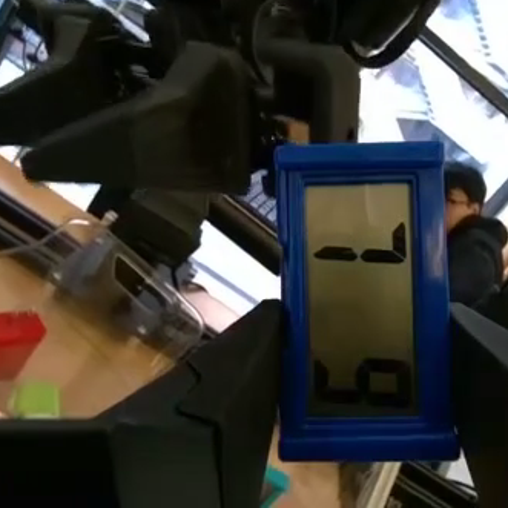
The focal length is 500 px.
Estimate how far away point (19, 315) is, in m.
0.405
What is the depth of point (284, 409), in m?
0.093
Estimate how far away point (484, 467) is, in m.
0.082
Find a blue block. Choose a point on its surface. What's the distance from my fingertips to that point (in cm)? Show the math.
Where the fingertips would meet: at (359, 323), depth ≈ 11.0 cm
Blue block: at (362, 316), depth ≈ 9.6 cm
Forward = object depth − fingertip depth = 9.6 − 11.0 = -1.4 cm
Right of the fingertips ≈ 0.0 cm
Down from the fingertips ≈ -0.4 cm
Total distance = √(forward² + right² + down²) = √((-1.4)² + 0.0² + (-0.4)²) = 1.5 cm
